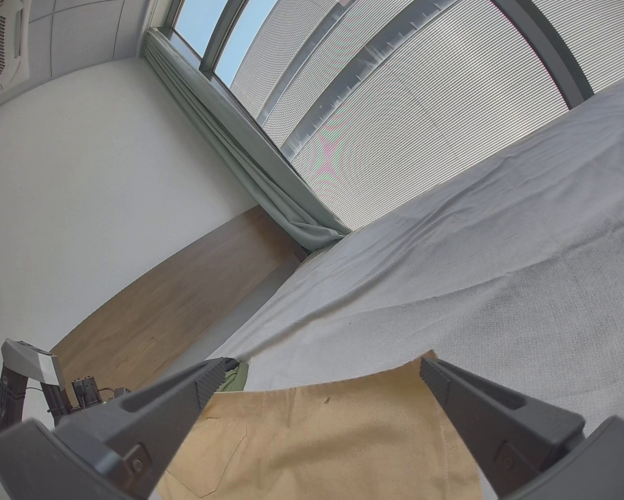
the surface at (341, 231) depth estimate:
116.7 cm
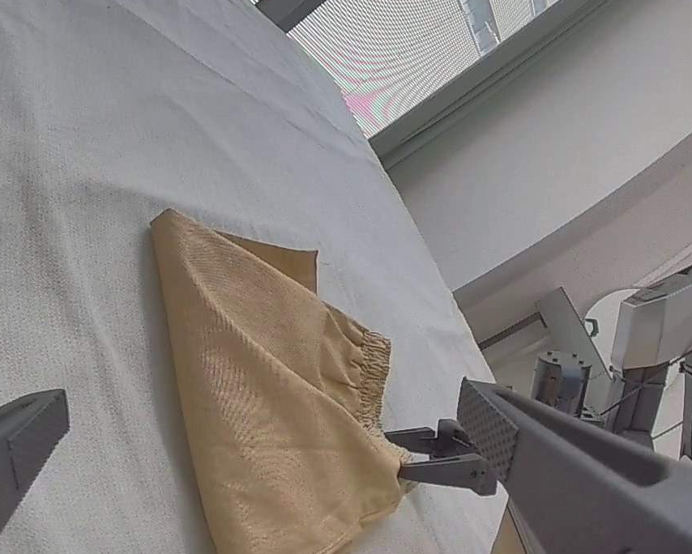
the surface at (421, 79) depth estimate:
189.9 cm
